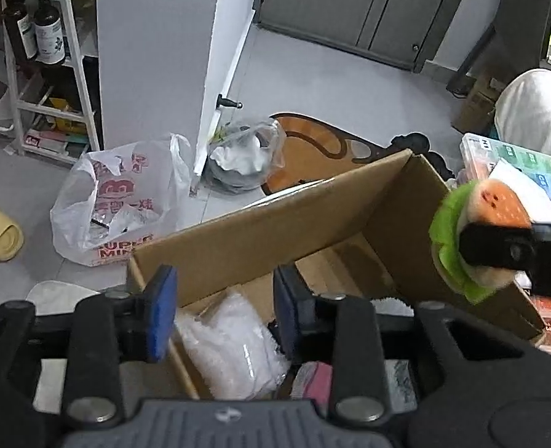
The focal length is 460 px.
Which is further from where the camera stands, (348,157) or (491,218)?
(348,157)

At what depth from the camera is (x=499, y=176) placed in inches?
14.54

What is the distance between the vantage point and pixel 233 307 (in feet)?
0.891

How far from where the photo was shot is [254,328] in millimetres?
259

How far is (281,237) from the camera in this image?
11.41 inches

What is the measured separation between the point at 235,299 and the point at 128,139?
92.6 cm

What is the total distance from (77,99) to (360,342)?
3.612 feet

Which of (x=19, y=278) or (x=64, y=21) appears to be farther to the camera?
(x=19, y=278)

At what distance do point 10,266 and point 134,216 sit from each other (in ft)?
1.150

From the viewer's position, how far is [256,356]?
0.249 meters

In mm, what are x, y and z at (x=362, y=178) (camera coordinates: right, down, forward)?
(55, -28, 287)

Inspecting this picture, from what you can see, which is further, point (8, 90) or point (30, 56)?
point (8, 90)

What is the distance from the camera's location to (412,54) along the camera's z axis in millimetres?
1803

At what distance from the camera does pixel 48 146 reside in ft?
3.729

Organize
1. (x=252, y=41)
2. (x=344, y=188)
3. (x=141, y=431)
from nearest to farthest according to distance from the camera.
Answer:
(x=141, y=431), (x=344, y=188), (x=252, y=41)

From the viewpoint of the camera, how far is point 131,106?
3.313 feet

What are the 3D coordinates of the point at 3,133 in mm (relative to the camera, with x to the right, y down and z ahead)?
(-747, -234, 1084)

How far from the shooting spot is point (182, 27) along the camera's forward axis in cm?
82.3

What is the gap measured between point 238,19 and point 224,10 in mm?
373

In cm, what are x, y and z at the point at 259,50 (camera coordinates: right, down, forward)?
(-5.6, -67.0, 168.5)

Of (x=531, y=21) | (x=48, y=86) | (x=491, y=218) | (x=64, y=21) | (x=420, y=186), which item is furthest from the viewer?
(x=531, y=21)

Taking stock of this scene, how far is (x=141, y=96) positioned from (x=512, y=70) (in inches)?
50.52

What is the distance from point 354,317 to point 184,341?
176 millimetres
